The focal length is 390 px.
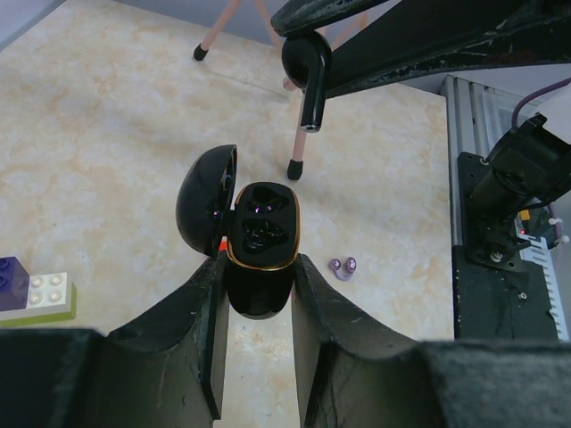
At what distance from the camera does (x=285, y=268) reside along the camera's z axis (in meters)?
0.115

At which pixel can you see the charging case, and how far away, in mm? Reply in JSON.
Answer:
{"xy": [260, 234], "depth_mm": 125}

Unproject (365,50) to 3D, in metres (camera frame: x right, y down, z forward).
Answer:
(0.024, -0.049, 0.116)

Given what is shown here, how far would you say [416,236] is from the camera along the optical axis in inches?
19.87

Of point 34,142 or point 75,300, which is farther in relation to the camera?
point 34,142

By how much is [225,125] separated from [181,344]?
52.0 centimetres

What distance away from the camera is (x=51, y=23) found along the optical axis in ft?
2.029

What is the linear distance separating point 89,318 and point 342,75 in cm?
35.3

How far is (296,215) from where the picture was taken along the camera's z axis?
0.441 feet

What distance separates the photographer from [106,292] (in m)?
0.380

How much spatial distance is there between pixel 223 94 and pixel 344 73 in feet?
1.672

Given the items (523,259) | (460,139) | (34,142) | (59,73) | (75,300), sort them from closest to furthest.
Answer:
(75,300) → (34,142) → (523,259) → (59,73) → (460,139)

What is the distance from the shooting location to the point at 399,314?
43.6 cm

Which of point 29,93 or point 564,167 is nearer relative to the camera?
point 564,167

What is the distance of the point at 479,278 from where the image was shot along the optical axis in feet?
1.586

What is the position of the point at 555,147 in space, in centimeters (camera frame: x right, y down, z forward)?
(28.6, -7.1, 42.7)

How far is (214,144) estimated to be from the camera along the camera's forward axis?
0.531 meters

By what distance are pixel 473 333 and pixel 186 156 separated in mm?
405
